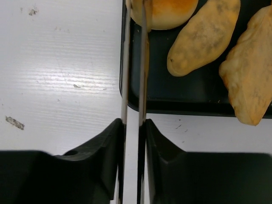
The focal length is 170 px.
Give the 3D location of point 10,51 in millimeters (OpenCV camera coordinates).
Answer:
(-189, -72, 241)

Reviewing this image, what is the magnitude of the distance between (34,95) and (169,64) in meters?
0.206

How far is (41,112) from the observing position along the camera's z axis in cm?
25.7

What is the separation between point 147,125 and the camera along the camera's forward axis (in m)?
0.124

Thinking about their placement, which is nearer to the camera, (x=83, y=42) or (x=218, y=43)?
(x=218, y=43)

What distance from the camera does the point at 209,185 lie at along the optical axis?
3.0cm

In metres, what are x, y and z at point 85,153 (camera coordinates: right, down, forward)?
(-0.024, 0.023, 0.072)

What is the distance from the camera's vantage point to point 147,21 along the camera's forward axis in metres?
0.200

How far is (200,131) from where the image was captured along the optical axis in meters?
0.271

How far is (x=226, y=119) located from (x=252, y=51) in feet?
0.364

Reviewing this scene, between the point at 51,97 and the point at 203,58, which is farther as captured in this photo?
the point at 51,97

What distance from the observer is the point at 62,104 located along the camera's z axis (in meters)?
0.256

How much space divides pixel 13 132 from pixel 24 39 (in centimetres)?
14.6

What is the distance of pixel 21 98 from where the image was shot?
25.3 cm

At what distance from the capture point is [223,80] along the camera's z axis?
232 millimetres

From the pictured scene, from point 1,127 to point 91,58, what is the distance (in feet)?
0.588

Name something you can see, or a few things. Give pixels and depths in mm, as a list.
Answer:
- black tray [178,104]: 256 mm
- round golden roll [168,10]: 192 mm
